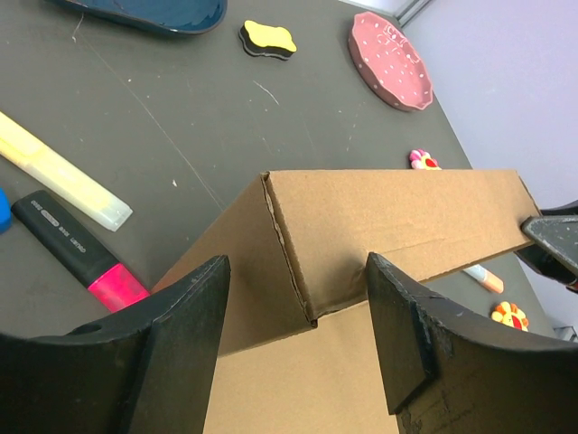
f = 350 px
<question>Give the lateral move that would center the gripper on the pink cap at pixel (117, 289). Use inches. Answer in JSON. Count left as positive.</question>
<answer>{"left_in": 4.8}</answer>
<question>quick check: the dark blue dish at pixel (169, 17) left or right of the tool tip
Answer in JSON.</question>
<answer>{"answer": "left"}</answer>
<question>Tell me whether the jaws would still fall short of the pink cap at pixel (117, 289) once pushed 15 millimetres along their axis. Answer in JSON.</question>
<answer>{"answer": true}</answer>
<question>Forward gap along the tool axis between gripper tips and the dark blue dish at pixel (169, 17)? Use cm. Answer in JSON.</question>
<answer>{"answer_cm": 30.8}</answer>
